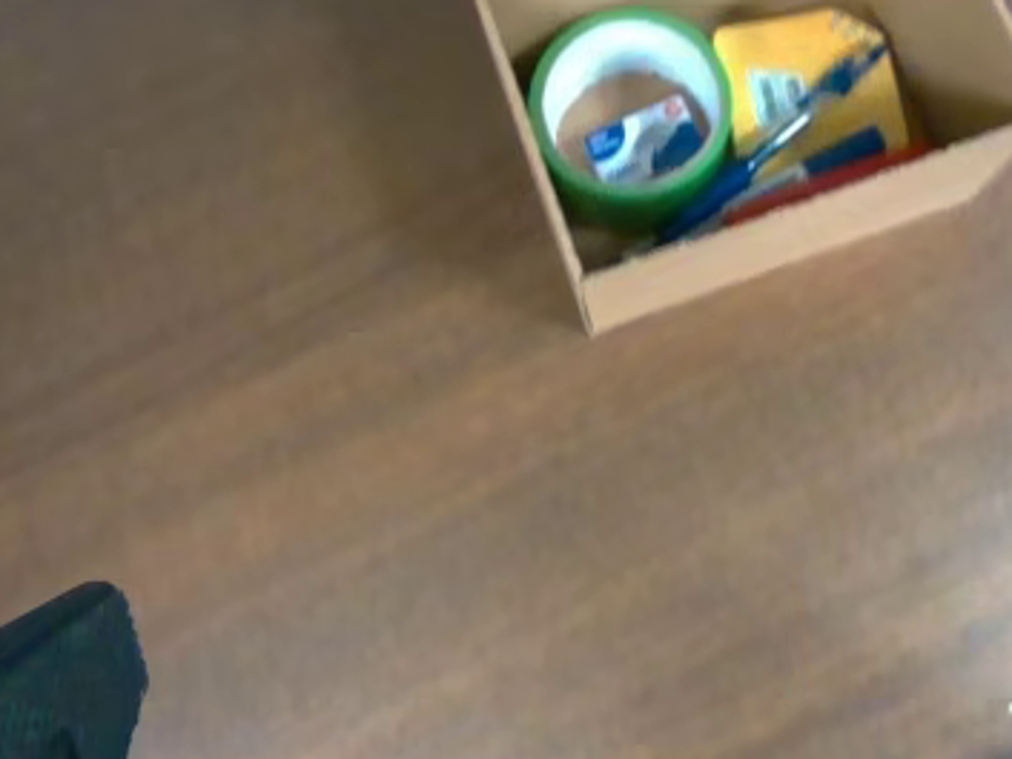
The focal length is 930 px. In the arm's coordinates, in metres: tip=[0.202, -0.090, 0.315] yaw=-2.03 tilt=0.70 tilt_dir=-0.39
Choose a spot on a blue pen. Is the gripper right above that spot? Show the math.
Blue pen: at (841, 78)
Going straight down, the gripper lands at: (642, 555)
Gap right in the picture ≈ 0.094 m
Gap up in the picture ≈ 0.218 m
Picture right, in the arm's axes = (cos(yaw), sin(yaw)) = (cos(-2.03), sin(-2.03)) = (-0.443, -0.896)
Picture up, in the arm's axes = (-sin(yaw), cos(yaw)) = (0.896, -0.443)
Move = gap right · picture right + gap up · picture up = 0.094 · (-0.443, -0.896) + 0.218 · (0.896, -0.443) = (0.154, -0.181) m
New position = tip + move = (0.202, -0.090) + (0.154, -0.181) = (0.356, -0.271) m
Distance to move = √(0.154² + (-0.181)²) = 0.238 m
Lined up (within 0.02 m)? 0.238 ≥ 0.02, so no
